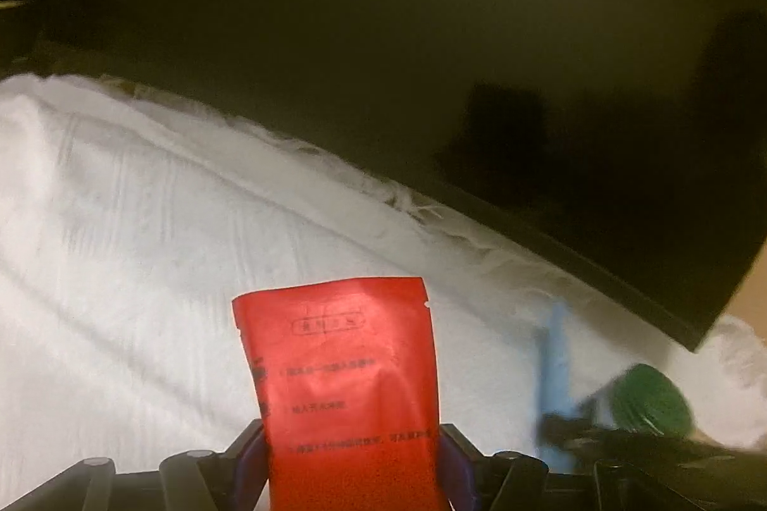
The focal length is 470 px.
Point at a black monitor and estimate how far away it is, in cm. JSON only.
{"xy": [611, 82], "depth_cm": 26.1}
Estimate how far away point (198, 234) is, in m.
0.278
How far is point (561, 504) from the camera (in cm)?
8.3
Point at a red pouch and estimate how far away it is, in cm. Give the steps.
Position in the image: (341, 356)
Edges: (266, 437), (438, 416)
Size in the image = √((438 − 266)² + (437 − 416)²) = 173 px
Physical size ≈ 4.8 cm
Depth = focal length × physical size ÷ size in the image = 470 × 4.8 ÷ 173 = 13.0 cm
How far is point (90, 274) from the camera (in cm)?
23.9
